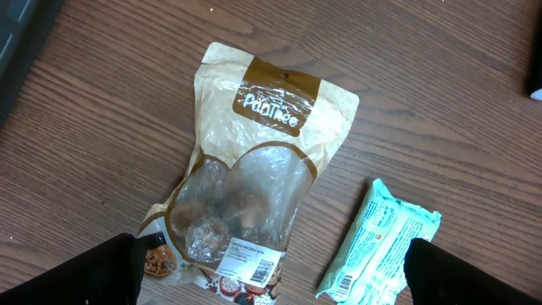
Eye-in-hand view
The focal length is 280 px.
Q: What's the forward offset of the brown snack bag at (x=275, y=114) from the fingertips along the tool axis?
a) 10.5 cm
b) 17.1 cm
A: b)
Q: How far must the arm move sideways so the gripper is aligned with the brown snack bag?
A: 0.4 cm right
